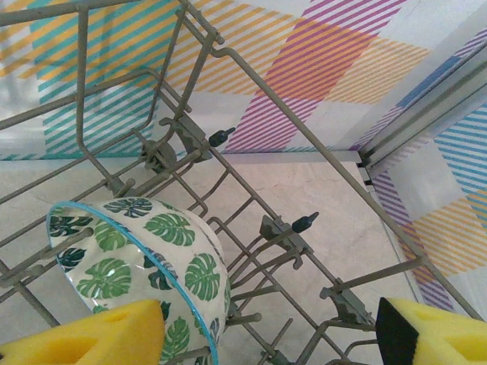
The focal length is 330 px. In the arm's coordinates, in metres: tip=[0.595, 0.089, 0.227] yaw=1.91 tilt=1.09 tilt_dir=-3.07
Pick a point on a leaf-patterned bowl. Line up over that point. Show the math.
Leaf-patterned bowl: pixel (150, 249)
Where the gripper would land: (169, 360)
Error right in the picture ~ -0.030 m
Error up in the picture ~ 0.034 m
Picture right, in the arm's axes = (cos(yaw), sin(yaw)) = (cos(1.91), sin(1.91)) = (-0.333, 0.943)
Picture up, in the arm's axes = (-sin(yaw), cos(yaw)) = (-0.943, -0.333)
Move = error right * picture right + error up * picture up = -0.030 * (-0.333, 0.943) + 0.034 * (-0.943, -0.333) = (-0.022, -0.040) m
Goal = tip + move = (0.595, 0.089) + (-0.022, -0.040) = (0.573, 0.049) m
Length of the move = sqrt((-0.022)**2 + (-0.040)**2) = 0.046 m
Lined up before moving (within 0.02 m)? 0.046 >= 0.02, so no
